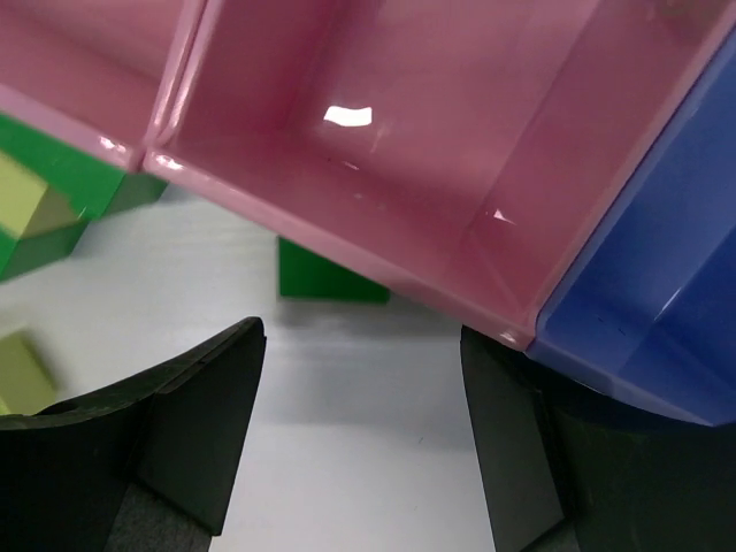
**Question:** When the blue bin near (637, 322) is moved to the small green brick near (307, 276), does it go right or left in the photo? Format: JSON
**Answer:** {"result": "left"}

**Question:** If the small green brick near (307, 276) marks the destination, how far should the pink bin near (443, 144) travel left/right, up/down and forward/back as the camera sees it? Measure in inches. Use signs: + is right and up and forward. Format: JSON
**Answer:** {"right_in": -1.6, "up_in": -1.6, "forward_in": -0.3}

**Question:** For the small green brick near (307, 276) to end up at the green lego near (98, 189), does it shift right or left? Format: JSON
**Answer:** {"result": "left"}

**Question:** Which direction on screen, down or up, brings the green lego near (98, 189) to the small green brick near (307, 276)? Format: JSON
**Answer:** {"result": "down"}

**Question:** Image-space vertical direction needed to move the green lego near (98, 189) onto the blue bin near (637, 322): up or down? Format: JSON
**Answer:** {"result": "down"}

